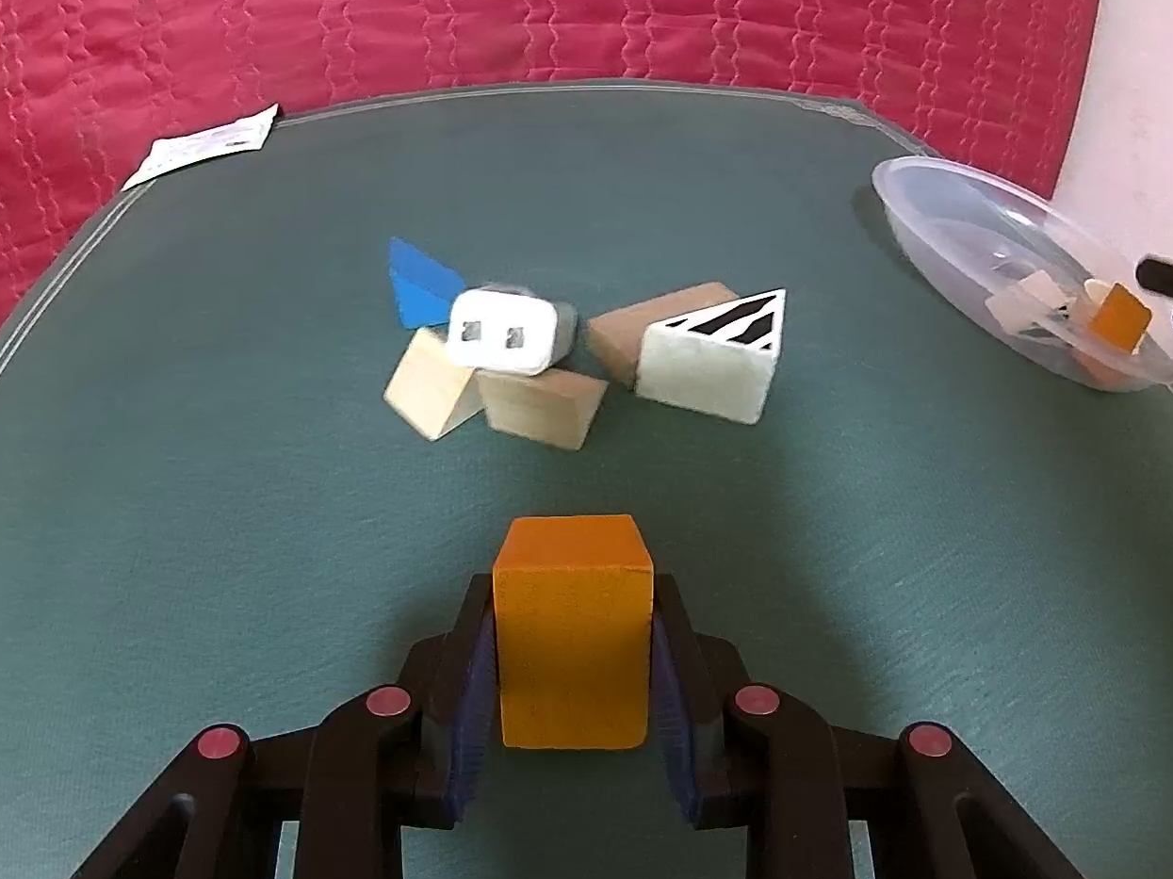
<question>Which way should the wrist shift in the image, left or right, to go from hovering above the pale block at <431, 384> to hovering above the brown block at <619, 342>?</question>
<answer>right</answer>
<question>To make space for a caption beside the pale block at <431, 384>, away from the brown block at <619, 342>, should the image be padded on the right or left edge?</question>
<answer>left</answer>
